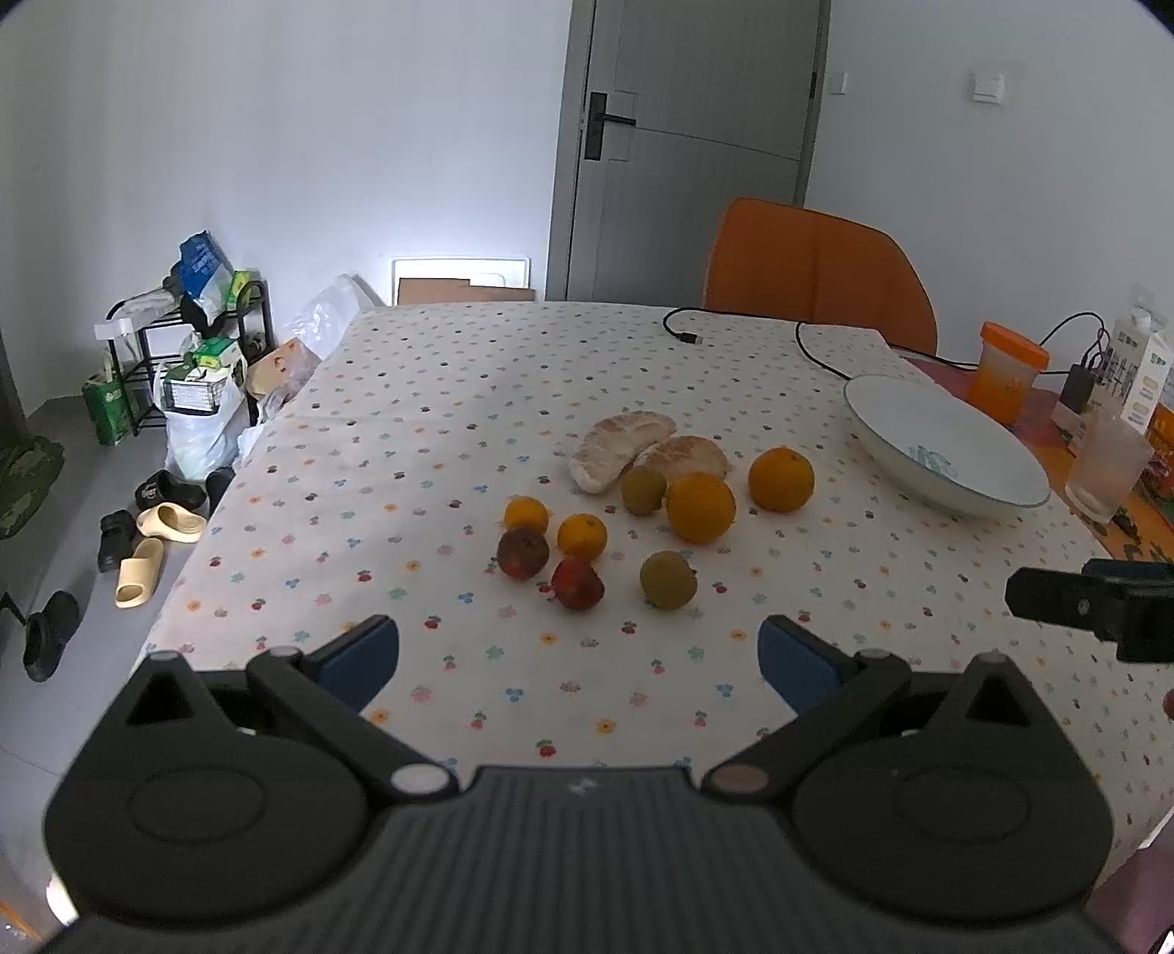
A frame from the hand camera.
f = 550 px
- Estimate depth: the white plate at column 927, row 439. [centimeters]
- 43.5 cm
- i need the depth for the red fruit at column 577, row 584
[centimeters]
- 24.4 cm
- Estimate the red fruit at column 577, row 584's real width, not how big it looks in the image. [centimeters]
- 2.1 cm
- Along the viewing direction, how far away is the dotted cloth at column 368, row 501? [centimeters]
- 30.2 cm
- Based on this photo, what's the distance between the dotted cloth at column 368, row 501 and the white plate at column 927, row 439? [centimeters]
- 46.6 cm
